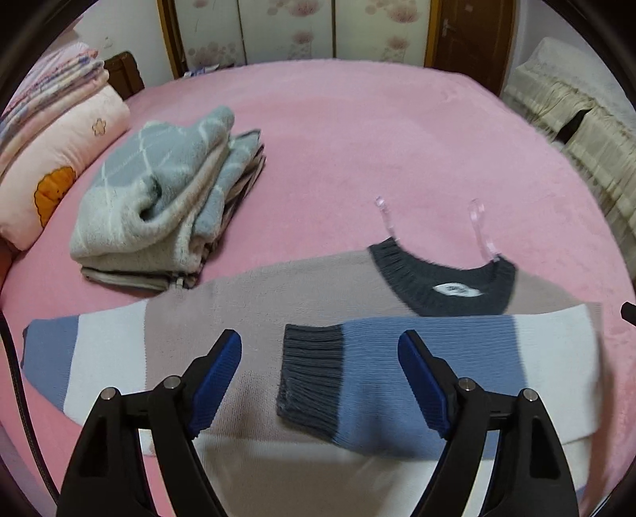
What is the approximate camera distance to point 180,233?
0.197m

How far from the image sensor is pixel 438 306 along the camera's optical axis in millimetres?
194

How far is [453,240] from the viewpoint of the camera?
0.789ft

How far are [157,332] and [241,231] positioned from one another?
14.5 cm

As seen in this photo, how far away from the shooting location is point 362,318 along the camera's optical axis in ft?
0.626

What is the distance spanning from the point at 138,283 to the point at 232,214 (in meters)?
0.142

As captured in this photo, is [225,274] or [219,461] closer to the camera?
[219,461]

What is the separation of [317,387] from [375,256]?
0.122m

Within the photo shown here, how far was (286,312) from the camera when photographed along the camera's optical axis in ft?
0.638

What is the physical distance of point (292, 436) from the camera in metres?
0.147

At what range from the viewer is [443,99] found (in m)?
0.535

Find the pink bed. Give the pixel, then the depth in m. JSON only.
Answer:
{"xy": [357, 131], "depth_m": 0.381}

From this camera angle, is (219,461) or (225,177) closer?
(219,461)

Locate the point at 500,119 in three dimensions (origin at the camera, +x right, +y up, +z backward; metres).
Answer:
(0.560, 0.457, -0.479)

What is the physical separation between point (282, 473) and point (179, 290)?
0.185 m

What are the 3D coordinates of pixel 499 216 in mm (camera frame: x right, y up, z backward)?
(247, 72, -258)

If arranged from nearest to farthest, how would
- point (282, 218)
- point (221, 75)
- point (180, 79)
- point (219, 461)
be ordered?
point (219, 461), point (282, 218), point (221, 75), point (180, 79)

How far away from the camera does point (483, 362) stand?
154mm
